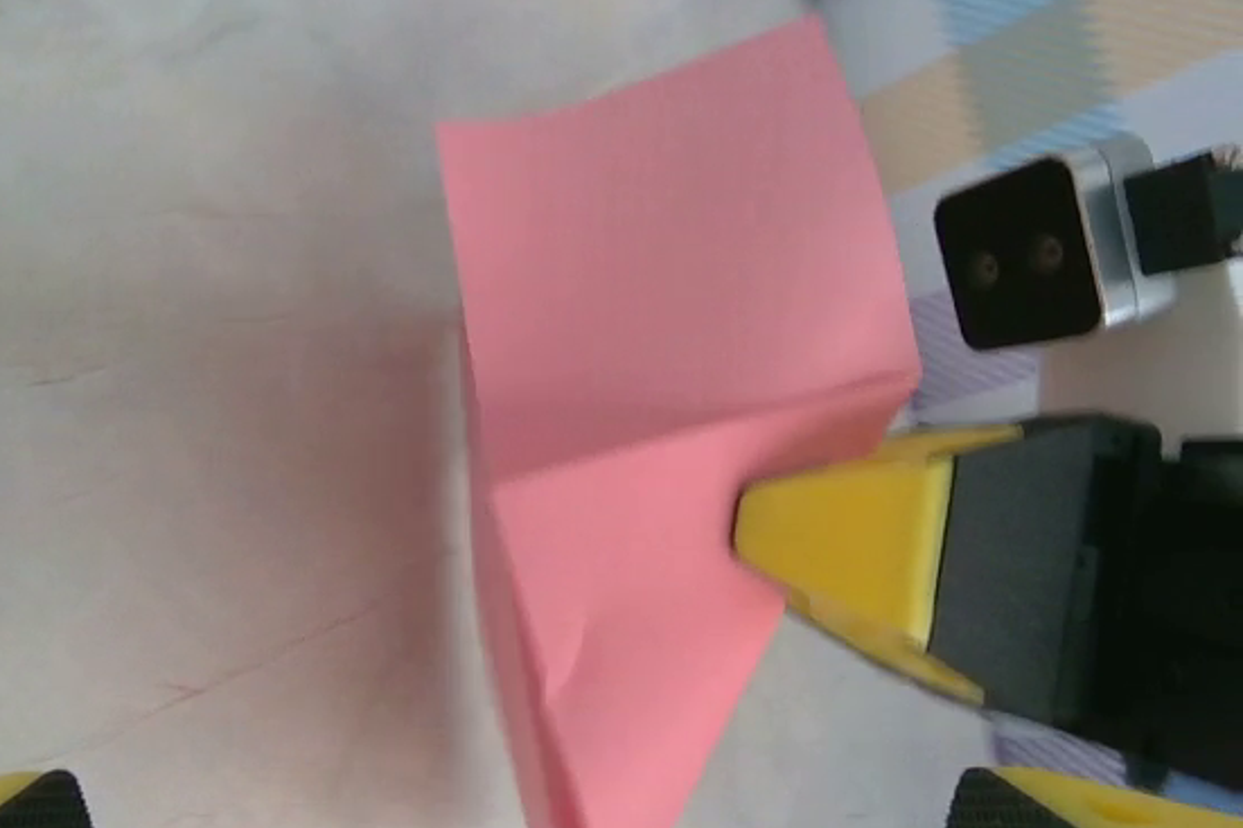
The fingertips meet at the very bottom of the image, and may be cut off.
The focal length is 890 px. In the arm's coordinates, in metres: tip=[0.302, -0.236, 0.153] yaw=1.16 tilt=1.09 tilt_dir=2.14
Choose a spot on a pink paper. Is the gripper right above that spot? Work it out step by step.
Pink paper: pixel (684, 296)
Where the gripper would land: (23, 820)
Gap right in the picture: about 0.065 m
Gap up in the picture: about 0.099 m
Picture right, in the arm's axes = (cos(yaw), sin(yaw)) = (cos(1.16), sin(1.16)) = (0.399, 0.917)
Picture up, in the arm's axes = (-sin(yaw), cos(yaw)) = (-0.917, 0.399)
Move = gap right * picture right + gap up * picture up = 0.065 * (0.399, 0.917) + 0.099 * (-0.917, 0.399) = (-0.065, 0.099) m
Target = tip + move = (0.302, -0.236) + (-0.065, 0.099) = (0.237, -0.137) m
Length of the move = sqrt((-0.065)^2 + 0.099^2) = 0.118 m
Lined up (within 0.02 m)? 0.118 >= 0.02, so no
